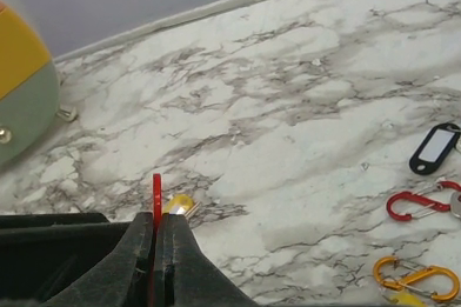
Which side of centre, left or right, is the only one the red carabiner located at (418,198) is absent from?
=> Left.
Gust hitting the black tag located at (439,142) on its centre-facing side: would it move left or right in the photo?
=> Right.
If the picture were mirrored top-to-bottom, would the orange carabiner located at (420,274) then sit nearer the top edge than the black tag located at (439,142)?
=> Yes.
